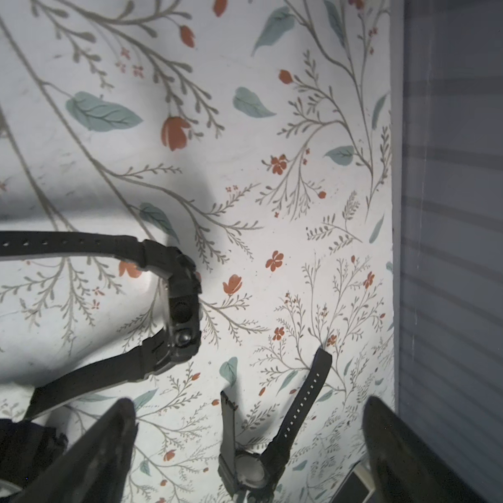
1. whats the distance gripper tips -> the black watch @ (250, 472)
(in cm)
23.0 centimetres
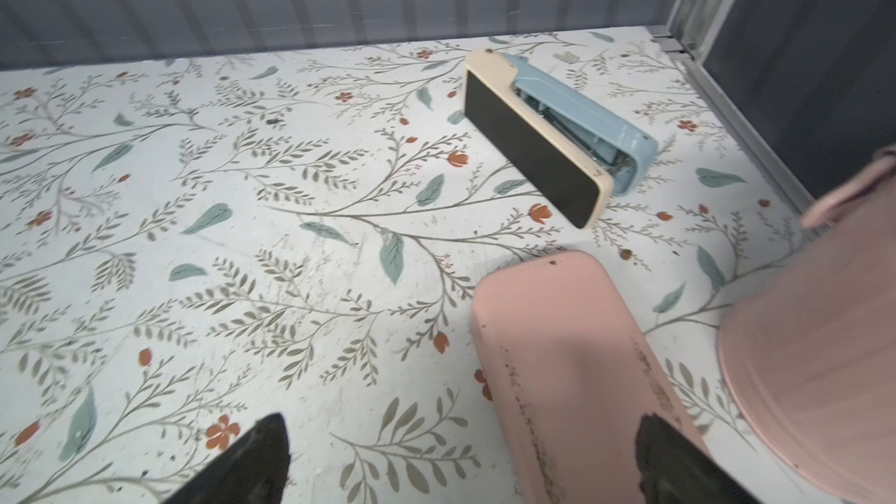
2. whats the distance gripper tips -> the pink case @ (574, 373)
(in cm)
6.9 centimetres
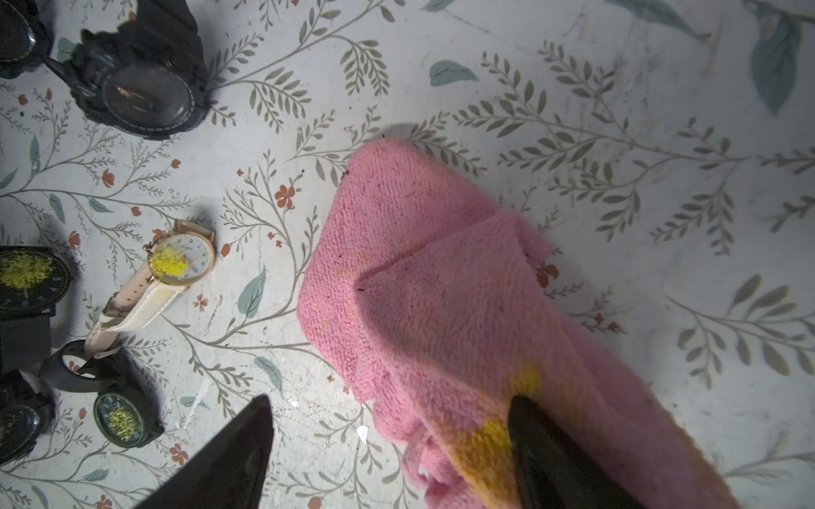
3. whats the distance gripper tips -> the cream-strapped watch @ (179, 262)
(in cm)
14.8 centimetres
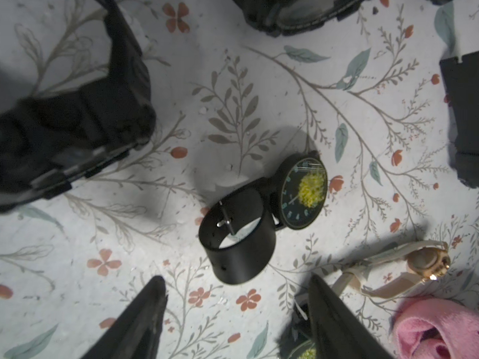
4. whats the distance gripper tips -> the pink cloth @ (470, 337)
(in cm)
24.8 centimetres
